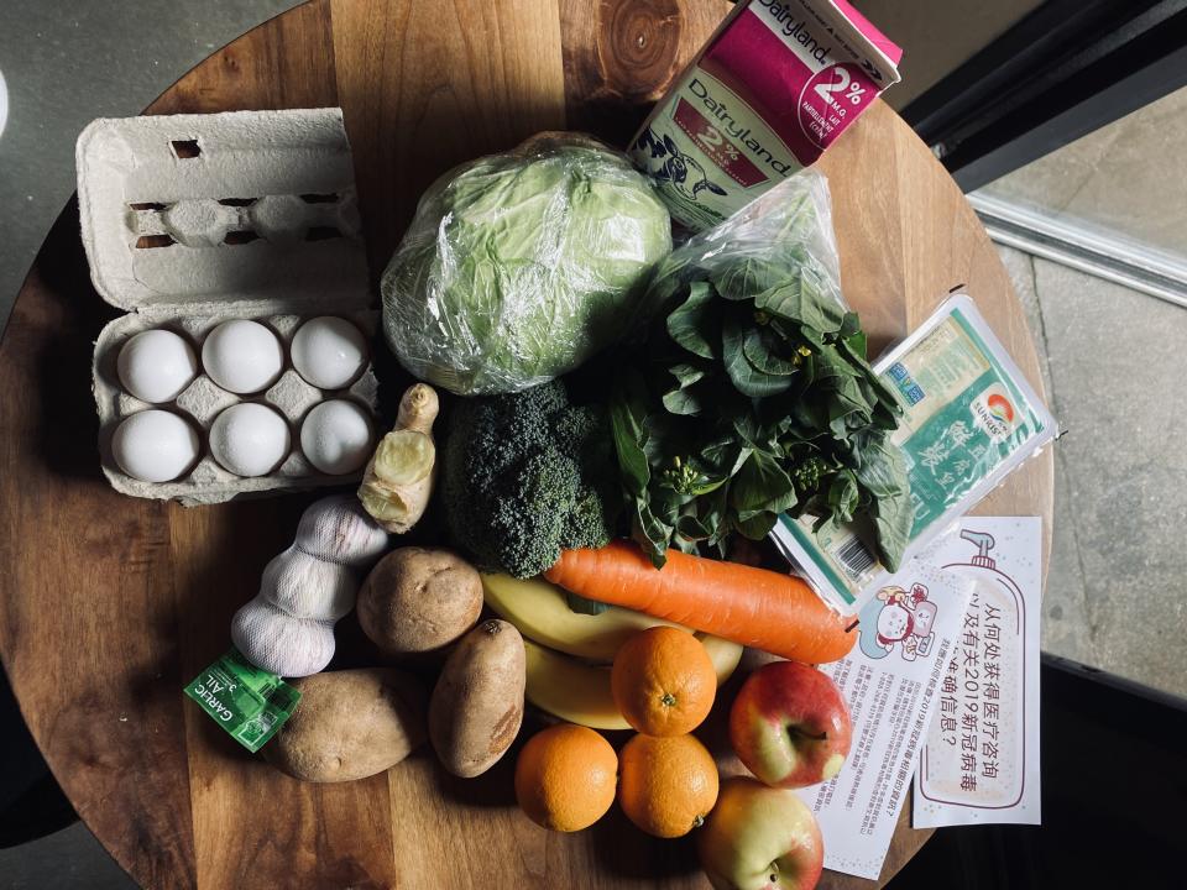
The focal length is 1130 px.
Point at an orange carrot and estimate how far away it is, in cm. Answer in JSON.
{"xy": [710, 600], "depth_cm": 64.5}
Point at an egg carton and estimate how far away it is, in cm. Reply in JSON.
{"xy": [224, 265], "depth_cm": 63.6}
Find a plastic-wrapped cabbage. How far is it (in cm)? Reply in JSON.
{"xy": [522, 265], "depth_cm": 55.7}
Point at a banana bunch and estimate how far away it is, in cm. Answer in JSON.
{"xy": [579, 649], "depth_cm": 64.1}
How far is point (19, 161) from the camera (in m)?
0.879
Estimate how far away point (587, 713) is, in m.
0.630
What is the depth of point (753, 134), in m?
0.550
